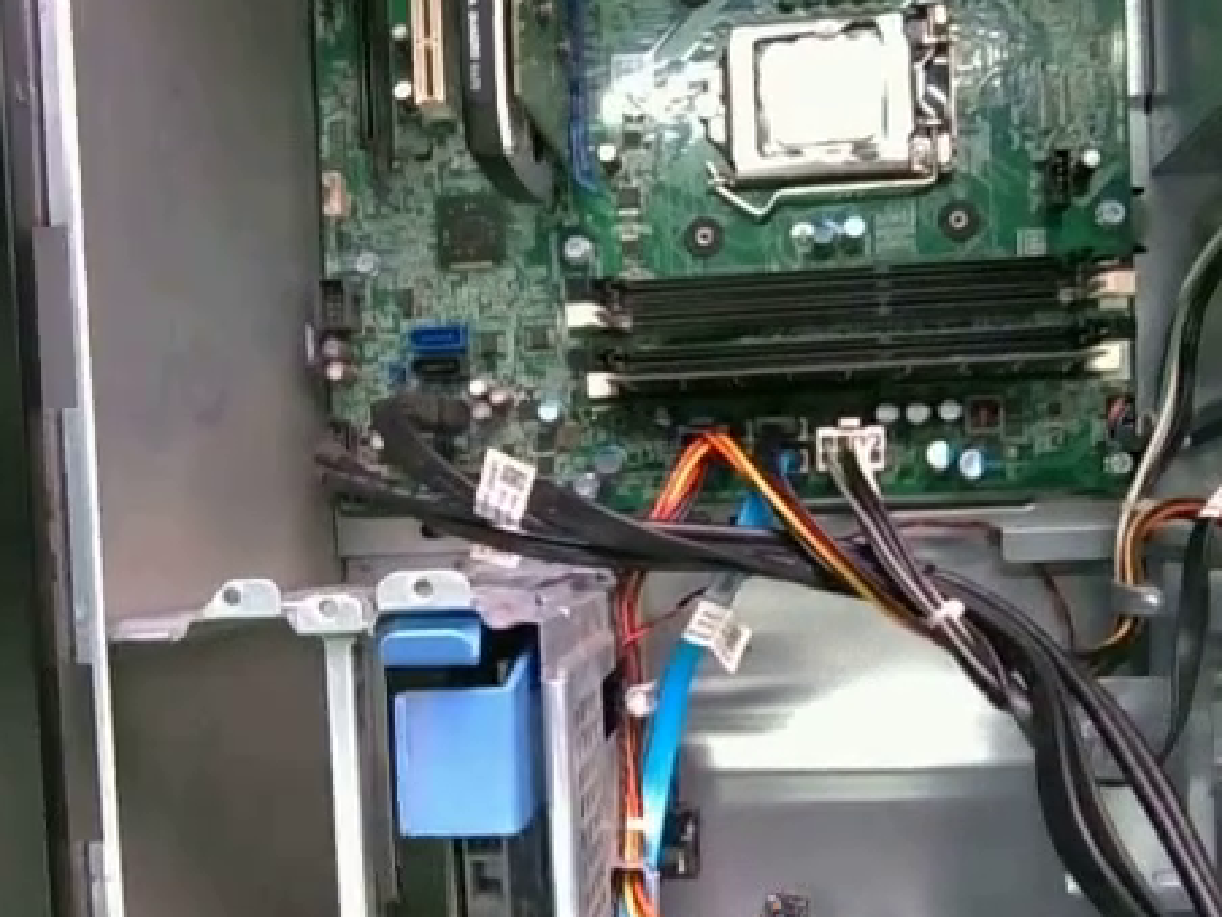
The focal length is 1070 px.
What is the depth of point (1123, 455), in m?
0.309
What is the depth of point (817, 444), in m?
0.312
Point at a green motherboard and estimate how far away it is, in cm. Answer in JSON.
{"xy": [788, 190], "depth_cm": 31.8}
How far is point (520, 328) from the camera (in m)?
0.328
